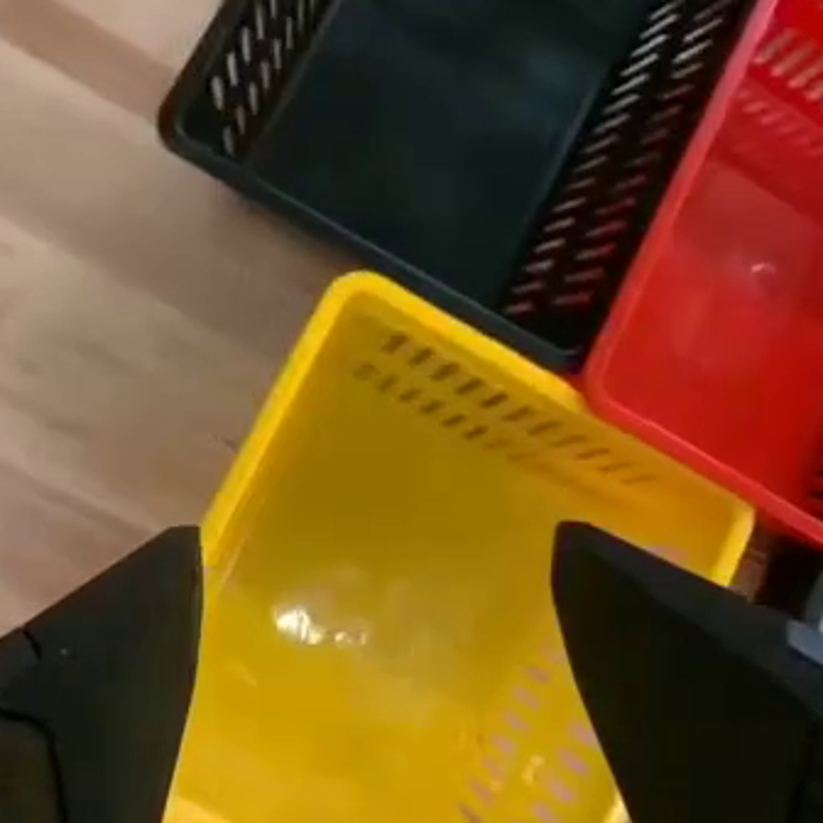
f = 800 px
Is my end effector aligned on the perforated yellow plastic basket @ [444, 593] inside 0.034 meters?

No.

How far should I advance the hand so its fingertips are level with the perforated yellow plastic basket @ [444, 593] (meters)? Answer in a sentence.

Along the tool axis, the perforated yellow plastic basket @ [444, 593] sits beyond the tool tip by 0.107 meters.

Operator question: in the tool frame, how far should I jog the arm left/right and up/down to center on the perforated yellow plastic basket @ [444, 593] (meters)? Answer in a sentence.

The sideways and vertical offset from the gripper's axis to the perforated yellow plastic basket @ [444, 593] is 0.028 meters to the right and 0.076 meters down.

